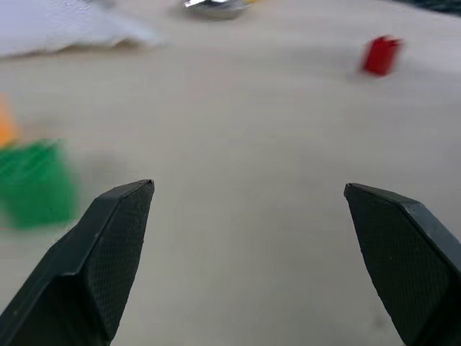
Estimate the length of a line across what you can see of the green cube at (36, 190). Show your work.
True span: about 4.7 cm
Opposite edges: (28, 144), (42, 225)
Apparent span = sqrt((42 - 28)^2 + (225 - 144)^2) = 82 px
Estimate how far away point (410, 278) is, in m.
0.067
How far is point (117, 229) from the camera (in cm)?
7.0
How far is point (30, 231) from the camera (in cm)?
15.2
